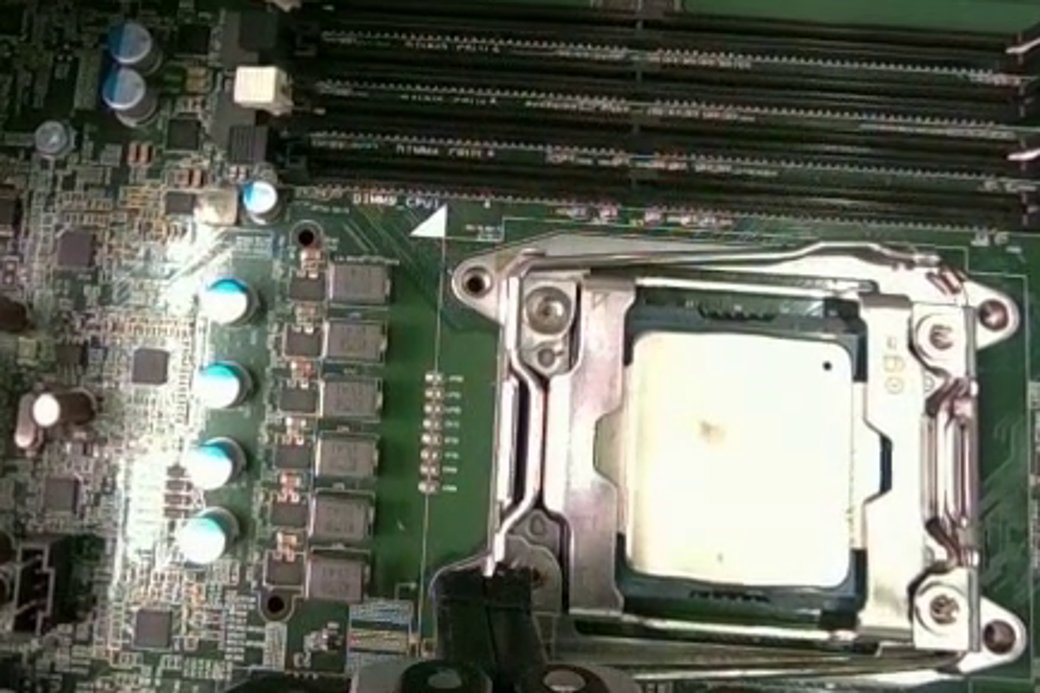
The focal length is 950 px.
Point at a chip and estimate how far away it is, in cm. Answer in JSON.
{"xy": [359, 283], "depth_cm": 16.9}
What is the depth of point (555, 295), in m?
0.17
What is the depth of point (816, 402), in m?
0.16
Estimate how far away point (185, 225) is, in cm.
17.8
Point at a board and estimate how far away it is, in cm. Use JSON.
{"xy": [13, 20], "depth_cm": 18.5}
